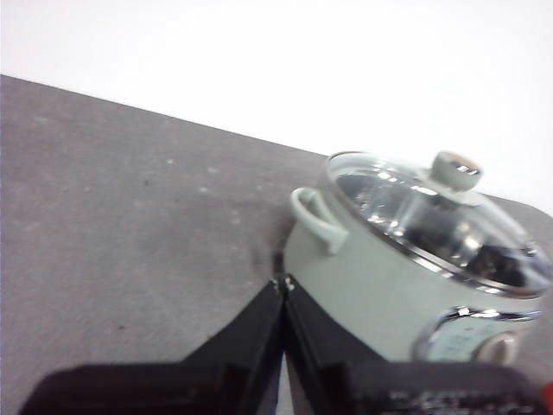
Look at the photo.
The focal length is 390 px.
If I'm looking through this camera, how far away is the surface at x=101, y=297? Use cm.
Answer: approx. 34.3 cm
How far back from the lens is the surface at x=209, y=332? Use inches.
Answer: approx. 13.9 in
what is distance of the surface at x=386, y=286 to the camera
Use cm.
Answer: approx. 31.8 cm
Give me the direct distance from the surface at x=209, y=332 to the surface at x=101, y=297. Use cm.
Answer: approx. 9.8 cm
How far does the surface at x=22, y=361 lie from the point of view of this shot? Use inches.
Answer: approx. 10.8 in
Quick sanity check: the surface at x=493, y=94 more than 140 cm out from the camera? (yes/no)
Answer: no
